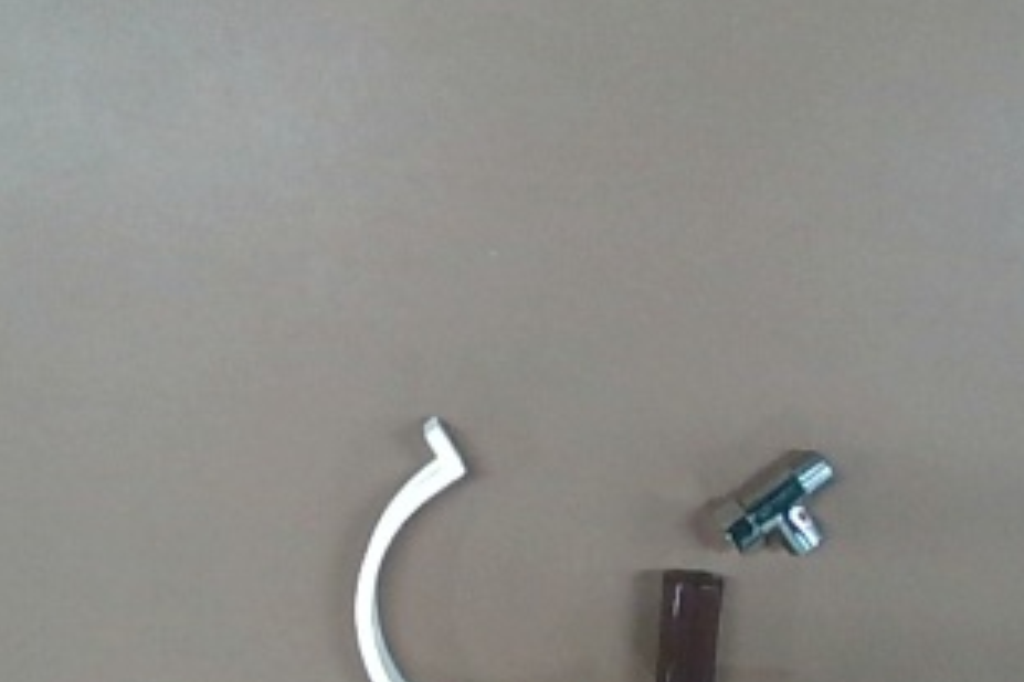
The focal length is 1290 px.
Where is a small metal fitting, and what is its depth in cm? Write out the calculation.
Position in the image: (767, 511)
Edges: (737, 548), (834, 478)
Size in pixels = sqrt((834 - 737)^2 + (548 - 478)^2) = 120 px
True size ≈ 5.7 cm
Distance from the camera = focal length * true size / size in pixels = 1290 * 5.7 / 120 = 61.3 cm
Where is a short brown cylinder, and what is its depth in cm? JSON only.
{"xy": [694, 594], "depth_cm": 60.7}
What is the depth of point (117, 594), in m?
0.618
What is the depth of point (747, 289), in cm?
60.9
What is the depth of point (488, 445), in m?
0.615
